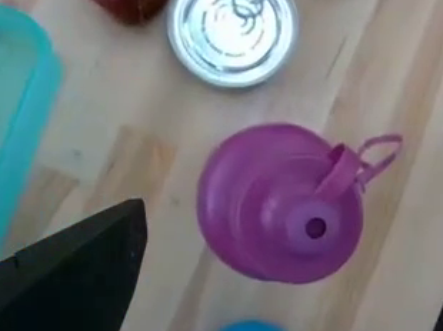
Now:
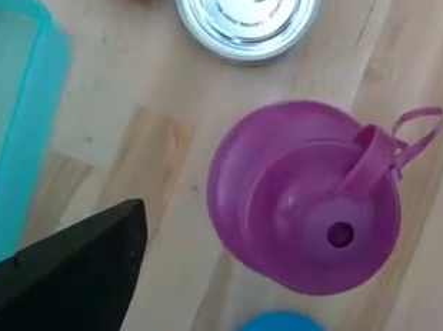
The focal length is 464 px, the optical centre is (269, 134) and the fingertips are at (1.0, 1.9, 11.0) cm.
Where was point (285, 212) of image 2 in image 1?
[271, 210]
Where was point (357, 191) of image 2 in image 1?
[330, 196]
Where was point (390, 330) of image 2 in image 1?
out of view
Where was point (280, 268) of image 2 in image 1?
[266, 260]
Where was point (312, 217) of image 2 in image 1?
[292, 215]
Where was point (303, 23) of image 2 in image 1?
[281, 56]
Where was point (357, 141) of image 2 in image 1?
[330, 157]
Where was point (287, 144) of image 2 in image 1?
[272, 158]
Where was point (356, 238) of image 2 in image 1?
[328, 232]
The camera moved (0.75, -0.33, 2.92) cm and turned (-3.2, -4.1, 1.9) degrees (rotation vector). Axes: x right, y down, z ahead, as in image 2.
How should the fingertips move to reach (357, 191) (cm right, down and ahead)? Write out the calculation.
Same point in image 1: (330, 196)
Lens distortion: small
Without the rotation = (330, 196) rotated by (3.2, 4.1, -1.9) degrees = (365, 168)
Parallax in y = 168 − 191 = -23 px
Pixels from centre = 168 − 134 = 34 px
Depth = (focal length × move down − pixels from centre × move ahead) / parallax = (464 × (-0.33) − 34 × 2.92) / (-23) = (-153.12 − 99.28) / (-23) = -252.4 / (-23) = 11.0 cm
Right of the camera = (x − centre x) × depth / focal length = (357 − 269) × 11.0 / 464 = 2.1 cm
Down from the camera = (y − centre y) × depth / focal length = (191 − 134) × 11.0 / 464 = 1.4 cm
Offset = (right, down, depth) − fingertips = (2.1, 1.4, 11.0) − (1.0, 1.9, 11.0) = (1.1, -0.5, 0.0) cm
Between the fingers? yes
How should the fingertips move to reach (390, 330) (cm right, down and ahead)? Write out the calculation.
Same point in image 1: out of view, so can't triangulate
Estimated depth ≈ 31.7 cm
Right of the camera = (x − centre x) × depth / focal length = (390 − 269) × 31.7 / 464 = 8.3 cm
Down from the camera = (y − centre y) × depth / focal length = (330 − 134) × 31.7 / 464 = 13.4 cm
Offset = (right, down, depth) − fingertips = (8.3, 13.4, 31.7) − (1.0, 1.9, 11.0) = (7.3, 11.5, 20.7) cm
Between the fingers? no
